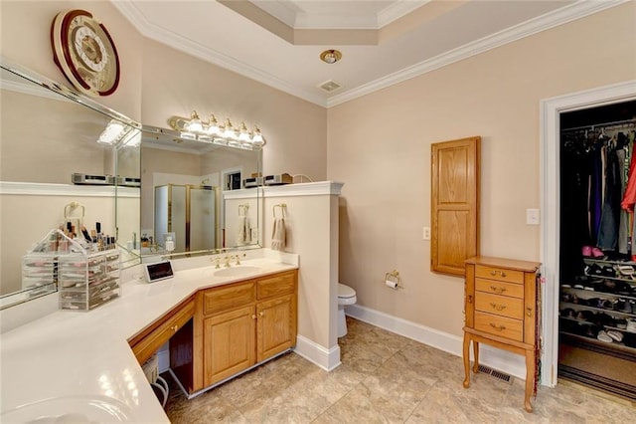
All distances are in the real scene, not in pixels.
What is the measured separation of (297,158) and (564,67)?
7.98ft

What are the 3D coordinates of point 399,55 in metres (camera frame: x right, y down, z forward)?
(0.76, -1.45, 2.48)

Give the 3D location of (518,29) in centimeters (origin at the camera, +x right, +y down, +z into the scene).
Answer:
(156, -142, 209)

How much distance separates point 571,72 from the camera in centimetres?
191

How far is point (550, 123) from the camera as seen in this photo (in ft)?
6.53

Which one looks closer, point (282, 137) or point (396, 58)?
point (396, 58)

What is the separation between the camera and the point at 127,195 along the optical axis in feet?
6.43

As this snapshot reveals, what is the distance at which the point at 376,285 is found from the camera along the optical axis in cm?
307

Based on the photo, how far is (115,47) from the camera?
1.83 m

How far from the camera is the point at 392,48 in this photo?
2.38m

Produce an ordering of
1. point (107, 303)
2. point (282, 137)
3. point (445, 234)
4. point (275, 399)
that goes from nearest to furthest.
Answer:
point (107, 303), point (275, 399), point (445, 234), point (282, 137)

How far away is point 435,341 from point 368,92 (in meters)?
2.73

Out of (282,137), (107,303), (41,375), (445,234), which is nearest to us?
(41,375)

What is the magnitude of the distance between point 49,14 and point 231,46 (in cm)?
122

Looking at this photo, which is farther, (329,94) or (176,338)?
(329,94)

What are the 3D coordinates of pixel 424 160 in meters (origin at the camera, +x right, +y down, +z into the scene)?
(1.06, -0.51, 2.65)

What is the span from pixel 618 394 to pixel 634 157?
5.94ft

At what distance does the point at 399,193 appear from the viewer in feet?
9.34

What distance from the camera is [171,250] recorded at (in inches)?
87.7

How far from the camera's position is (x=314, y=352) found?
2.31 m

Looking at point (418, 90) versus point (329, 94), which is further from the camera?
point (329, 94)

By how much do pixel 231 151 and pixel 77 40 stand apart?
128 centimetres

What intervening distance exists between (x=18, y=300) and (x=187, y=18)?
206 cm
